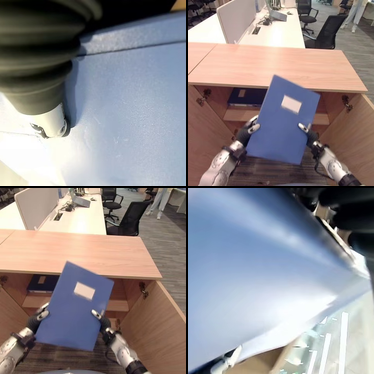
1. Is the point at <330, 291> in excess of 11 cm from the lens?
yes
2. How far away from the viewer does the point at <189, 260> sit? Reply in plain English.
The depth is 6.4 cm.
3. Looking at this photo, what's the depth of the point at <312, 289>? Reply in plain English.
The camera is 11.6 cm from the point at <312, 289>.
